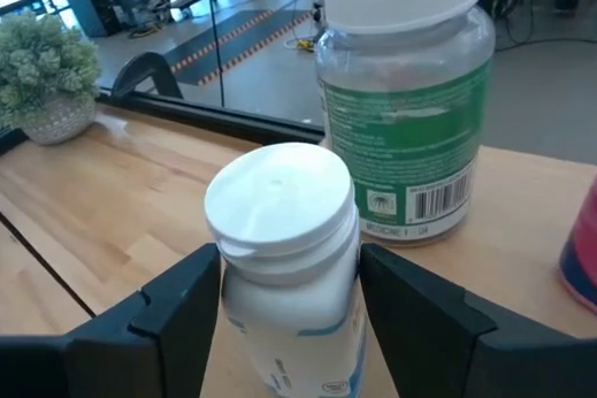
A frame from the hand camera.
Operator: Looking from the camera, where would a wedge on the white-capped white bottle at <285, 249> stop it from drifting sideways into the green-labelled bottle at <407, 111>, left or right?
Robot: right
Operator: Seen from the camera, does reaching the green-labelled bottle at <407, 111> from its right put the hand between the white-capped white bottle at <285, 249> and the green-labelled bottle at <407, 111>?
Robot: no
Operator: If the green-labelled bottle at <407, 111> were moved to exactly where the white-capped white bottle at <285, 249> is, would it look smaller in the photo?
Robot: no
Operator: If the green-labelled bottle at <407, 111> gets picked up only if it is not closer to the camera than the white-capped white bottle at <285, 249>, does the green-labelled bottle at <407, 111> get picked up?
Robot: yes
